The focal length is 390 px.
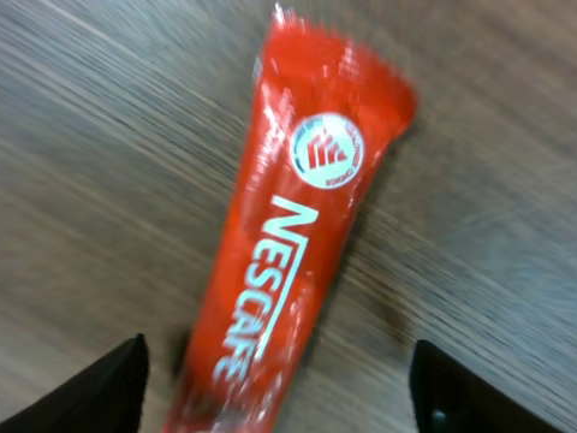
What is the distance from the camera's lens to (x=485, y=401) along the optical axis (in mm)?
65

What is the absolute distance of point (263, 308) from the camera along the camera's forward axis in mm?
89

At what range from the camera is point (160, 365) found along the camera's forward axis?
0.110m

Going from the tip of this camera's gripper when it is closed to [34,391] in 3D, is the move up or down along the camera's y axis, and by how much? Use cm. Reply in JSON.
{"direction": "down", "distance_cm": 1.8}

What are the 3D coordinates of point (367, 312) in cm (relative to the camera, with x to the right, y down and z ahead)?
(2.0, 2.5, 10.2)

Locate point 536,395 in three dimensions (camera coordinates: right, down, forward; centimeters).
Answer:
(6.6, 4.8, 10.5)

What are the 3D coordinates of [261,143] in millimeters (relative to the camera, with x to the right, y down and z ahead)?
(-6, -15, 83)

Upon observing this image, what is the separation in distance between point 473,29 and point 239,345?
3.45 inches

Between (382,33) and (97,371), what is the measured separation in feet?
0.296

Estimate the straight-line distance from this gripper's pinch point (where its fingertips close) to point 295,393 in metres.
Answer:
0.022

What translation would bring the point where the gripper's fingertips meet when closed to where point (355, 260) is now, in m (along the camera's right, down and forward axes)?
(0.019, -0.024, 0.003)

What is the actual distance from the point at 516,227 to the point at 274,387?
0.071 metres

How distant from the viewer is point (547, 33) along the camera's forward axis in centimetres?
8.3

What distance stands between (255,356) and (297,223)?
0.035 m

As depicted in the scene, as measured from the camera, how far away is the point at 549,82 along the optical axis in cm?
8.5

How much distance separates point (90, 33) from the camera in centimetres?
8.8

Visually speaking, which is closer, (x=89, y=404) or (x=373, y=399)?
(x=89, y=404)

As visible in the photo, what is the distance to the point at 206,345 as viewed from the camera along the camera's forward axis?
0.095 metres

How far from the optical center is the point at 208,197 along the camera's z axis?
9.6cm

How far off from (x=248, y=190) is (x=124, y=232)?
0.124 ft

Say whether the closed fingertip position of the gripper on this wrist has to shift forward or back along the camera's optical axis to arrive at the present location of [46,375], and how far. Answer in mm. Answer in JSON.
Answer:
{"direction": "forward", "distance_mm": 18}

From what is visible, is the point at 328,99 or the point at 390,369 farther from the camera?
the point at 390,369

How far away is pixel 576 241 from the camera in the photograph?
94 millimetres

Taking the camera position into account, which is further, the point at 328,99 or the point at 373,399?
the point at 373,399

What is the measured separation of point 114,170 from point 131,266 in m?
0.026
